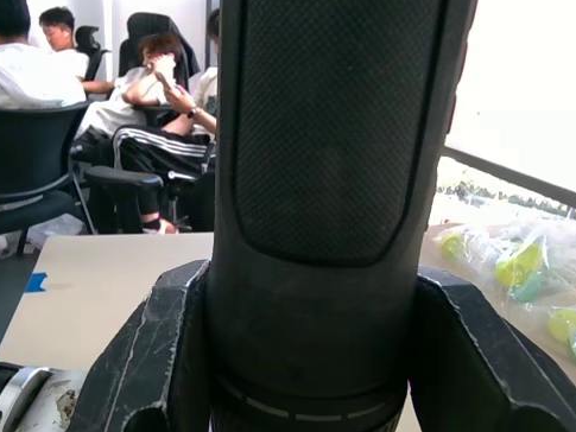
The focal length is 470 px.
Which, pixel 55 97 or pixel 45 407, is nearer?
pixel 45 407

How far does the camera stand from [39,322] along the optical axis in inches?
17.57

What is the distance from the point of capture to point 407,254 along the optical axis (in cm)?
6.8

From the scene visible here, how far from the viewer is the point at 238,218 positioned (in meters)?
0.066

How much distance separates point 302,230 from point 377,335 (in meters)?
0.022

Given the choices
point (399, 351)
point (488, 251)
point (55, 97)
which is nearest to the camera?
point (399, 351)

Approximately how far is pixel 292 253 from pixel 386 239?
0.013 m

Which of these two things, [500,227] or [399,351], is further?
[500,227]

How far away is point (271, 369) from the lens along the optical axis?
72mm

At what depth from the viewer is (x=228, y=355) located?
0.246 ft

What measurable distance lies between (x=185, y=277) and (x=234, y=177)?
2.6 cm

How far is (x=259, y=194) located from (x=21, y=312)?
0.483m

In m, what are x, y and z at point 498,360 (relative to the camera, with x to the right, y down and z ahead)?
(0.027, 0.019, 0.061)

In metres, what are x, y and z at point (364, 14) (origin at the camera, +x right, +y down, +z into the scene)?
(0.009, -0.023, 0.055)

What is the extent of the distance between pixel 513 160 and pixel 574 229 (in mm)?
440

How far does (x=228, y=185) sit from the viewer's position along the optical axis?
65 mm

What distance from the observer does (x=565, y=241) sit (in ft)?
1.935

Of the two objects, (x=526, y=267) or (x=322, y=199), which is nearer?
(x=322, y=199)

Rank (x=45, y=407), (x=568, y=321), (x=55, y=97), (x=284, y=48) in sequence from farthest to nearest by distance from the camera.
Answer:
(x=55, y=97) > (x=568, y=321) > (x=45, y=407) > (x=284, y=48)

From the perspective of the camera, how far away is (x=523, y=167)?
3.264ft

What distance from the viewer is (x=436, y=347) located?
7.5 cm

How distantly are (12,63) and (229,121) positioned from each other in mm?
1543

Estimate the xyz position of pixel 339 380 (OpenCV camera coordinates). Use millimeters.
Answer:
(8, 26, 73)
